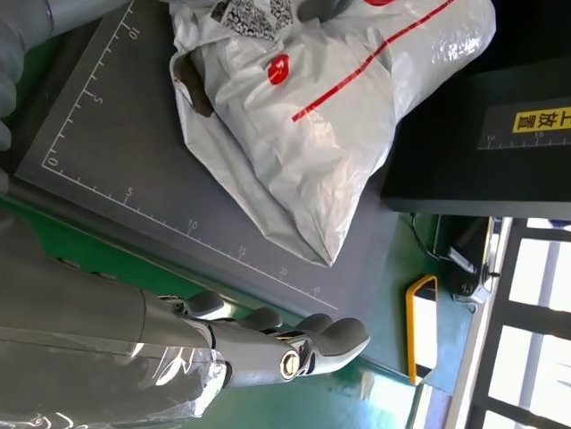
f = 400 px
Check: pixel (180, 191) nearer than 20 centimetres to camera?

no

pixel (204, 114) further than 50 centimetres from cam

no

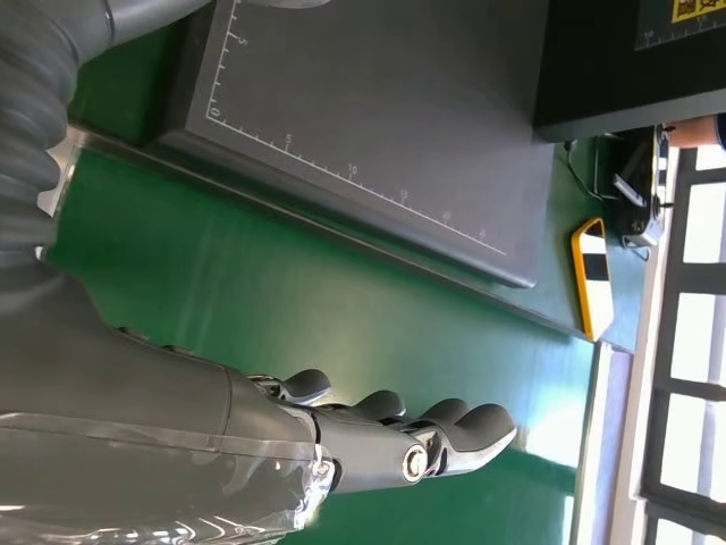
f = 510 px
Check: pixel (408, 41) nearer than 70 centimetres to camera?

yes

pixel (238, 259) further than 10 centimetres from cam

yes

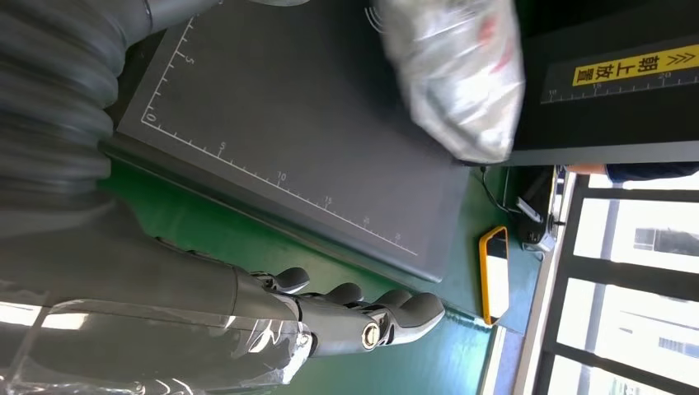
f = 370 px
Check: pixel (373, 66) nearer than 40 centimetres to camera?

yes

pixel (169, 174) further than 10 centimetres from cam

yes

